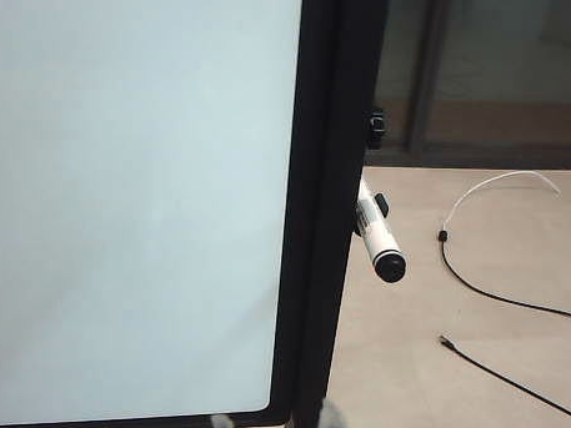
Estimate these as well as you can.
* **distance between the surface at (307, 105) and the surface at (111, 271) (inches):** 5.6
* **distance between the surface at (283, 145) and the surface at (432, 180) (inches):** 74.6
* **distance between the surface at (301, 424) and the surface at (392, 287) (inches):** 46.5
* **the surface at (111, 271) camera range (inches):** 12.6
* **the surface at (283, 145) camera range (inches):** 11.4
